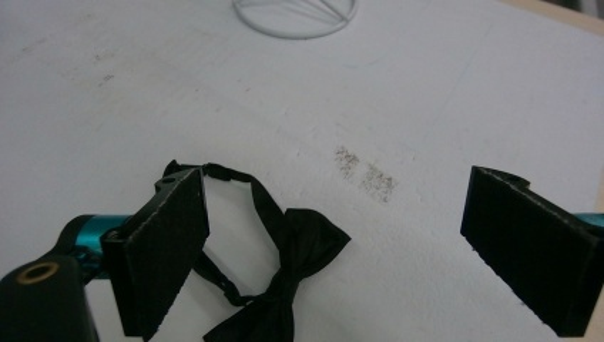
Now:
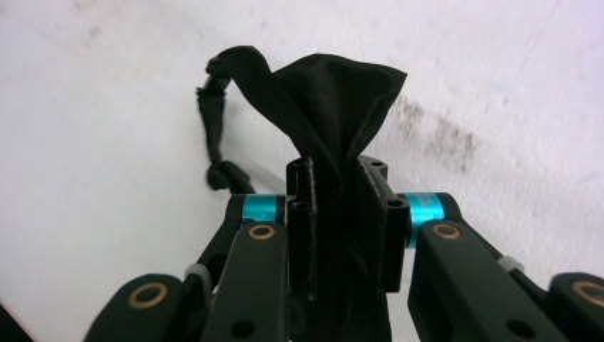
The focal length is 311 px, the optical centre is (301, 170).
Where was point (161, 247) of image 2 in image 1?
hidden
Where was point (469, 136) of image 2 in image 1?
[389, 178]
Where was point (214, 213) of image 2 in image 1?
hidden
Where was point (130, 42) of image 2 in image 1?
[139, 89]
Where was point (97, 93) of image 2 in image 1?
[103, 122]
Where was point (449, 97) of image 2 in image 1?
[377, 152]
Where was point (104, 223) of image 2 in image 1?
hidden
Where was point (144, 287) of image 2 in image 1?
on the gripper
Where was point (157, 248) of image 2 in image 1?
hidden
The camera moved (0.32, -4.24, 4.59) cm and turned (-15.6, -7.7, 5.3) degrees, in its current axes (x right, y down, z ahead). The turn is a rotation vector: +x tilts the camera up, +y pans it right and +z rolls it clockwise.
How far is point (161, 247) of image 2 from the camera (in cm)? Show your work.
Same point in image 1: hidden, so can't triangulate
Depth ~ 16.9 cm
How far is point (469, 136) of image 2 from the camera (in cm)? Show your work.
Same point in image 1: (389, 178)
Lens distortion: small
Without the rotation = (389, 178) rotated by (15.6, 7.7, -5.3) degrees = (437, 79)
Parallax in y = 79 - 136 = -57 px
Pixels from centre = 79 - 170 = -91 px
Depth = (focal length * move down - pixels from centre * move ahead) / parallax = (311 * (-4.24) - (-91) * 4.59) / (-57) = (-1318.64 - (-417.69)) / (-57) = -900.95 / (-57) = 15.8 cm
